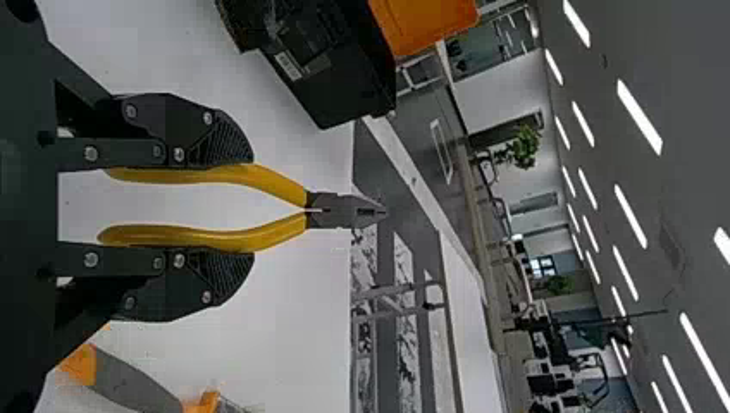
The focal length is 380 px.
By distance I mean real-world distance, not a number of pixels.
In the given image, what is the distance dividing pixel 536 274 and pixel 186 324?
13266mm

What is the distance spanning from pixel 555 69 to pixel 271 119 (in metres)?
9.50

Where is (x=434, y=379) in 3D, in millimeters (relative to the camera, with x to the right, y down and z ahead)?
(529, 1449, 3085)

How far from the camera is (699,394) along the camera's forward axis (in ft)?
18.53

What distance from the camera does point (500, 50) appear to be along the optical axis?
8.06m

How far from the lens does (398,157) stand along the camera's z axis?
3948 millimetres

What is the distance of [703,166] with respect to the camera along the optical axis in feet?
12.26

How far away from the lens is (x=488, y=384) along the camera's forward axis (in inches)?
53.39

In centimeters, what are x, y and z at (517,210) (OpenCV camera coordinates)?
(433.7, 17.7, 1105.0)

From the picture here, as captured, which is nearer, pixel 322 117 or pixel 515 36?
pixel 322 117

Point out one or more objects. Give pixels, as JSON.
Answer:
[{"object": "pliers", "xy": [345, 210]}]

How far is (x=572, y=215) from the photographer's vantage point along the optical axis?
10.89 meters

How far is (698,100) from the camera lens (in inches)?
139.61

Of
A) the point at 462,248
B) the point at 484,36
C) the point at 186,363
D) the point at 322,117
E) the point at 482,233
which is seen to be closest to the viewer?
the point at 186,363

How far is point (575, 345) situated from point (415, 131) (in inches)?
354.51

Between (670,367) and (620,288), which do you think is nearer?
(670,367)

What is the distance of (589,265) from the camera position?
1143.2 centimetres

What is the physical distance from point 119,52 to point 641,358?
1124.9cm
